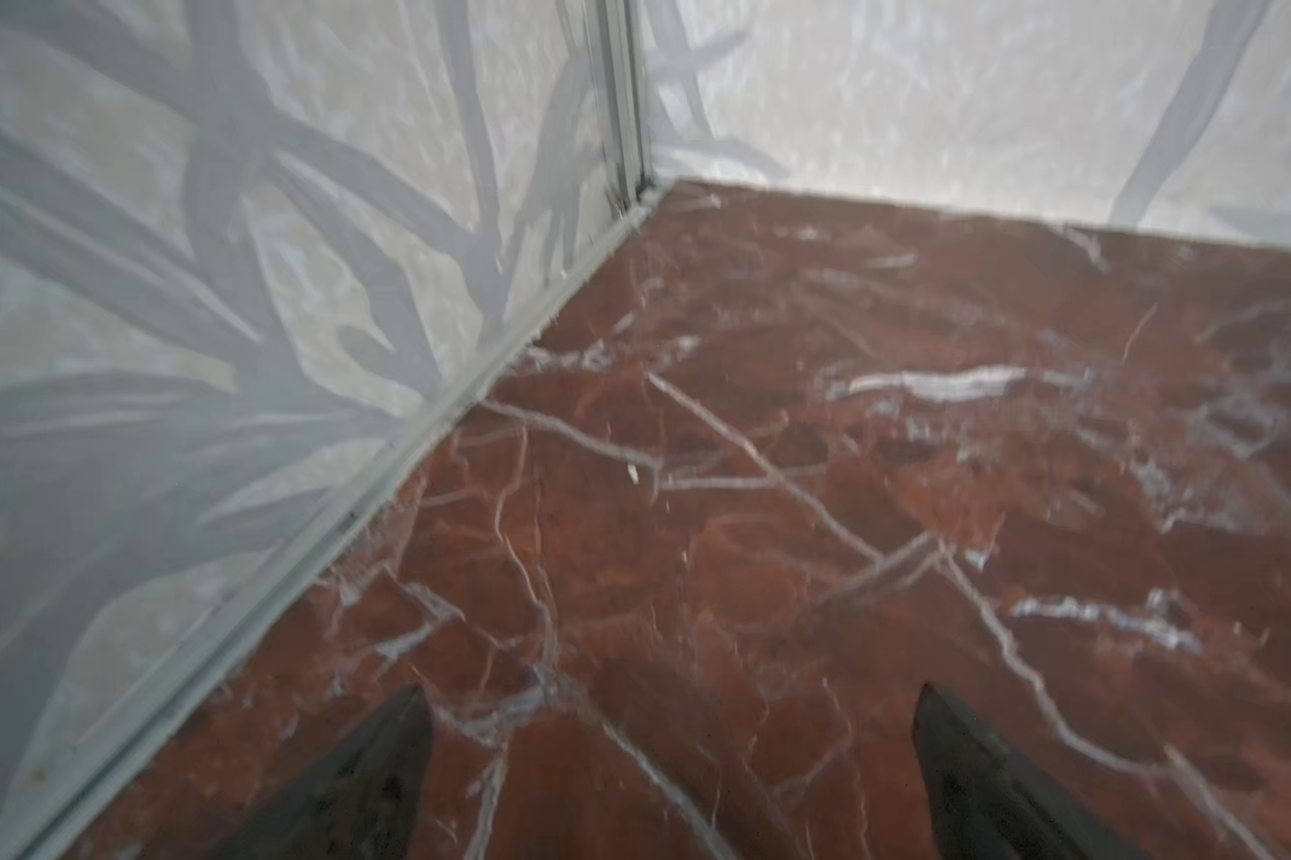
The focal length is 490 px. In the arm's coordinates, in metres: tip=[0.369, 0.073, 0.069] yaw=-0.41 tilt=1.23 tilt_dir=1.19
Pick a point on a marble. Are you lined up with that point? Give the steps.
Marble: pixel (871, 449)
Where the gripper would land, going straight down: (684, 789)
Offset right in the picture: about 0.087 m
Offset up in the picture: about 0.118 m
Picture right, in the arm's axes = (cos(yaw), sin(yaw)) = (cos(-0.41), sin(-0.41)) = (0.917, -0.399)
Picture up, in the arm's axes = (-sin(yaw), cos(yaw)) = (0.399, 0.917)
Move = offset right * picture right + offset up * picture up = 0.087 * (0.917, -0.399) + 0.118 * (0.399, 0.917) = (0.127, 0.073) m
Target = tip + move = (0.369, 0.073) + (0.127, 0.073) = (0.496, 0.146) m
Length of the move = sqrt(0.127^2 + 0.073^2) = 0.146 m
Lined up (within 0.02 m)? 0.146 >= 0.02, so no
